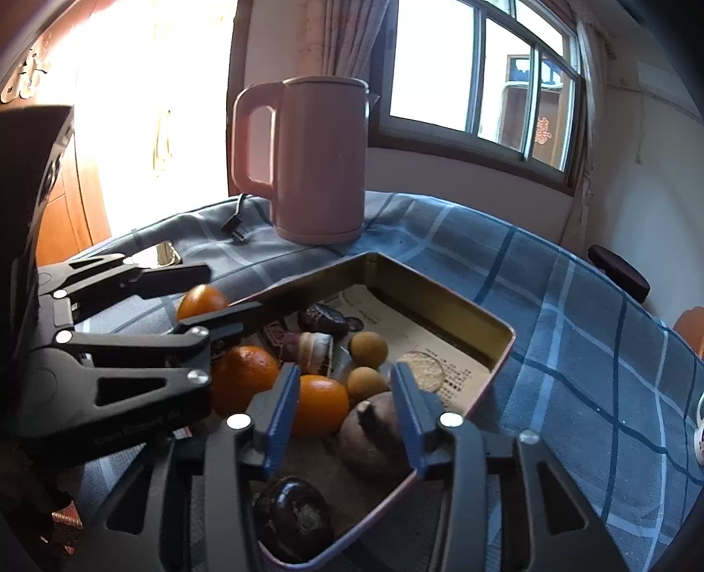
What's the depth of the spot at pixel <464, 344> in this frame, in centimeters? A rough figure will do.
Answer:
21
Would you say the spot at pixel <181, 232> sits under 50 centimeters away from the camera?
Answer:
yes
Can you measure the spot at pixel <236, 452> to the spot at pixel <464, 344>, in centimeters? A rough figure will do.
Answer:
19
